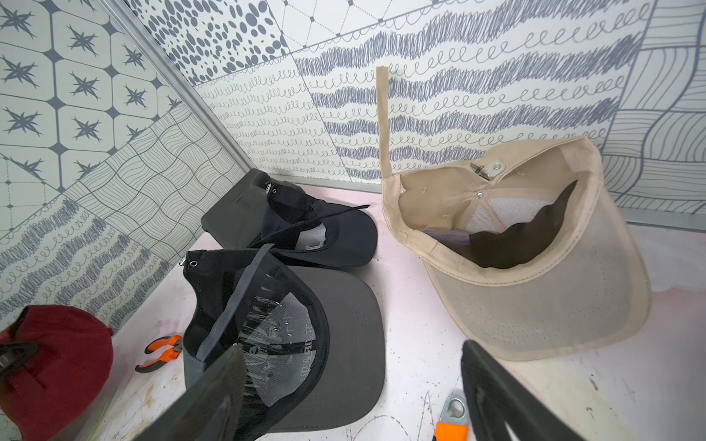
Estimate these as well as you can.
Which direction, left or right, aligns the end effector with the beige cap near (534, 297)? -> right
What's the approach distance from the fingertips to the beige cap near (534, 297)? Report lengths in mm. Digits only. -> 137
